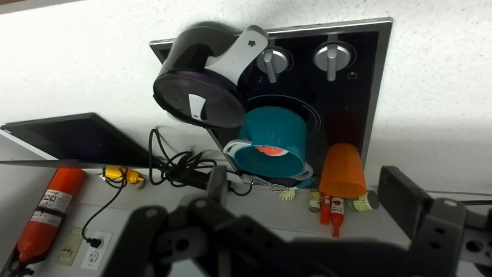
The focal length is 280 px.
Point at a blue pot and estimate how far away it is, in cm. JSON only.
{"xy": [274, 126], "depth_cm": 41.8}
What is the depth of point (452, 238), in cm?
8.8
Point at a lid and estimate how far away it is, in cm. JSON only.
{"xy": [197, 97], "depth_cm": 30.5}
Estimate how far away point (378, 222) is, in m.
0.70
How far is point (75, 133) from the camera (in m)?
0.68
